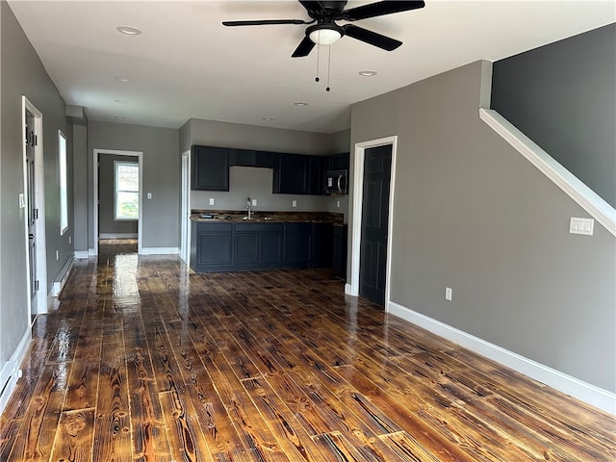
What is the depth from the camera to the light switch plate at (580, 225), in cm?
284.8
